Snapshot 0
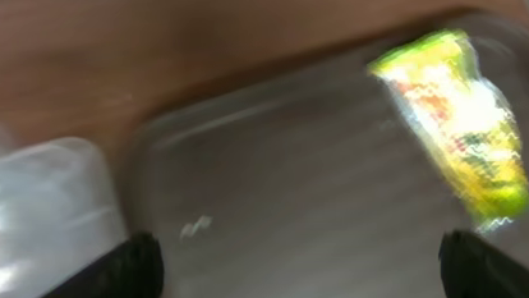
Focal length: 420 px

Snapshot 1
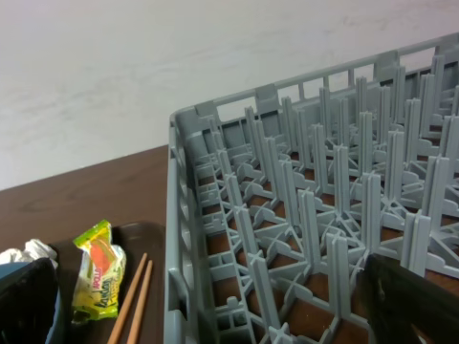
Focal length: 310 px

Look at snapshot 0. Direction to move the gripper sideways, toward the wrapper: right.
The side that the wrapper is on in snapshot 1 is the left.
